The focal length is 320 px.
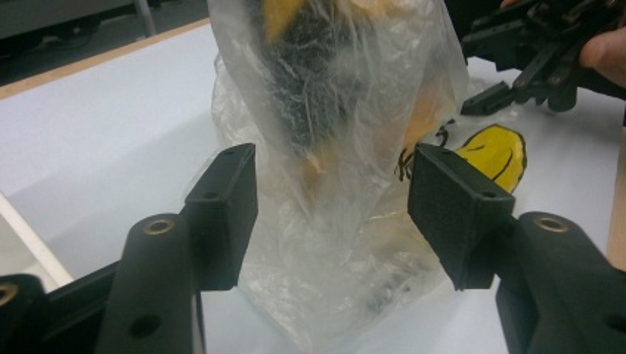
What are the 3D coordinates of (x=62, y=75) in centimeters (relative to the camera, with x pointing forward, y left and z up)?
(37.6, 29.7, 12.0)

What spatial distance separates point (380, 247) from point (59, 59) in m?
2.000

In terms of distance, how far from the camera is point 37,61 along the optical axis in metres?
1.569

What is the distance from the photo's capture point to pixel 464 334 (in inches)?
7.45

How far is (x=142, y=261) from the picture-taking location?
6.1 cm

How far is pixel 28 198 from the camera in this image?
23.2cm

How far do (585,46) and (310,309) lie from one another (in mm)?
276

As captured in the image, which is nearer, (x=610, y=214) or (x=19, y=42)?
(x=610, y=214)

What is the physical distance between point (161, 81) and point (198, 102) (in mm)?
60

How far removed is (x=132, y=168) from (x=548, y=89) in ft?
1.101

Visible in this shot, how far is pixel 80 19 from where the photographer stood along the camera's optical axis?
67.61 inches

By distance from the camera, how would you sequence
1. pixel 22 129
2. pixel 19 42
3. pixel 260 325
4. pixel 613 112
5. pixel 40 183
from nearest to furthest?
pixel 260 325
pixel 40 183
pixel 22 129
pixel 613 112
pixel 19 42

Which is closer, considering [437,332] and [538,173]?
[437,332]

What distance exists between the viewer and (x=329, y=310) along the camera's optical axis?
19.3 centimetres

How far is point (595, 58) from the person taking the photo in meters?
0.234

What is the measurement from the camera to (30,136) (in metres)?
0.277

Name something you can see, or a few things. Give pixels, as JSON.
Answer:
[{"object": "bag", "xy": [332, 148]}]

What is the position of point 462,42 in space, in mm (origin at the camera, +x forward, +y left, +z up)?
(301, -142, 128)
